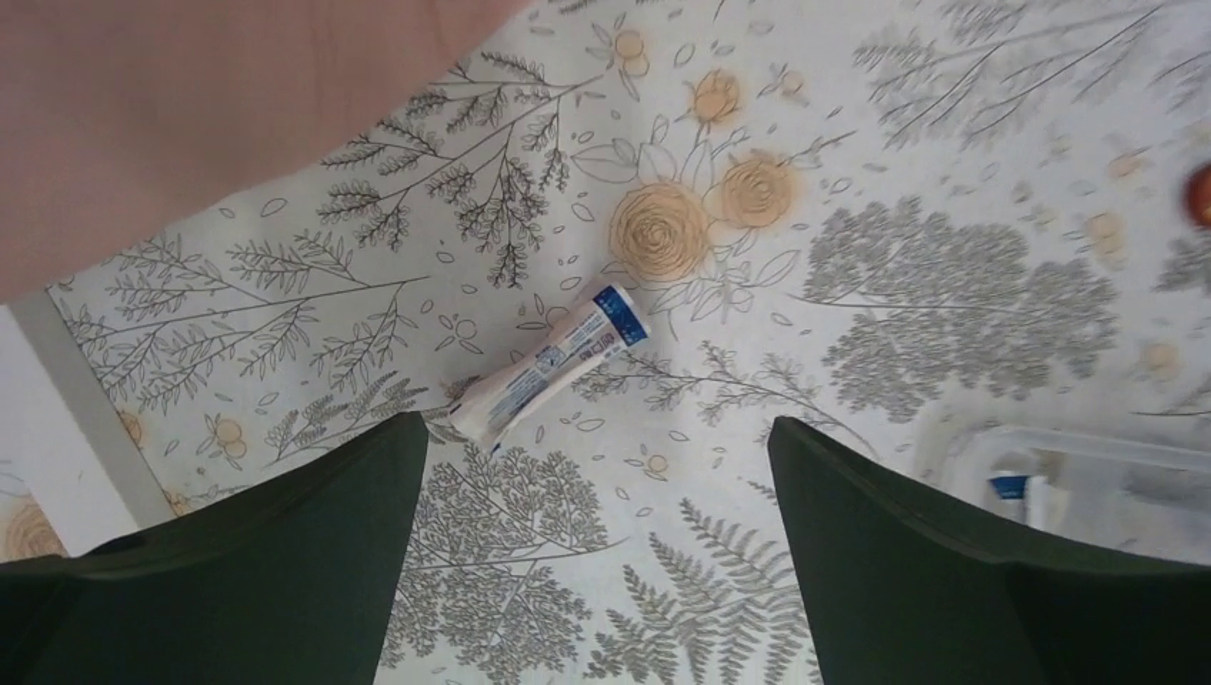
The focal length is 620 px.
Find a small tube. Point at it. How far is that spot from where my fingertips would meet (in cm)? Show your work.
Where the fingertips would meet: pixel (599, 426), depth ≈ 14.9 cm
Small tube: pixel (599, 328), depth ≈ 23.7 cm
Forward = object depth - fingertip depth = 23.7 - 14.9 = 8.8 cm
Right of the fingertips ≈ -0.1 cm
Down from the fingertips ≈ -2.6 cm
Distance = √(forward² + right² + down²) = √(8.8² + (-0.1)² + (-2.6)²) = 9.2 cm
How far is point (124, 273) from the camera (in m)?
0.239
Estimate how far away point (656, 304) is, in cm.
24.4
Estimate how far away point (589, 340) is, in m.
0.238
